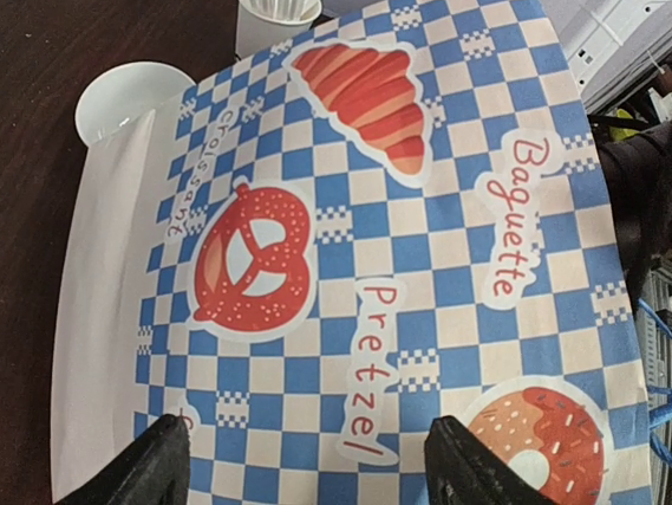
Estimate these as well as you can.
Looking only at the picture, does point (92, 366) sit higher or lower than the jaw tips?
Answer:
higher
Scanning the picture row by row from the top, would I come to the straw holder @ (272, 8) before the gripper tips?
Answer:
yes
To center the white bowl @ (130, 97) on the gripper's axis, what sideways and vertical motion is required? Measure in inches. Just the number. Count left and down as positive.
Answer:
(6.9, -2.5)
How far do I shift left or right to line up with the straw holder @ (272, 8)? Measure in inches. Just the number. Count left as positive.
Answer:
1.4
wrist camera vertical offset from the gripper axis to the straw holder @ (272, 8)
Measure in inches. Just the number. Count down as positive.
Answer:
-5.6
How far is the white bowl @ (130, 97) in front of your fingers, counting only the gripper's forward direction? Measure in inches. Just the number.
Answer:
12.2
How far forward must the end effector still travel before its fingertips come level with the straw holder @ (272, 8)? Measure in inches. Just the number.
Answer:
12.9
